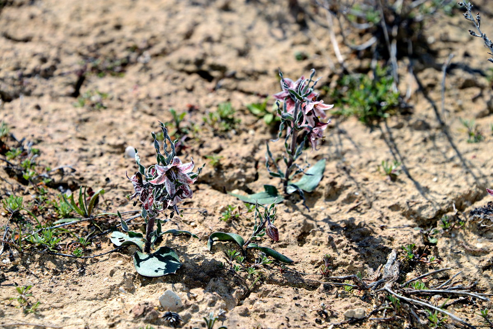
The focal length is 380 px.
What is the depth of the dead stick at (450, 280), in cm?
265.4
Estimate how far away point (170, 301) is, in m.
2.449
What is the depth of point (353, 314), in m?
2.521
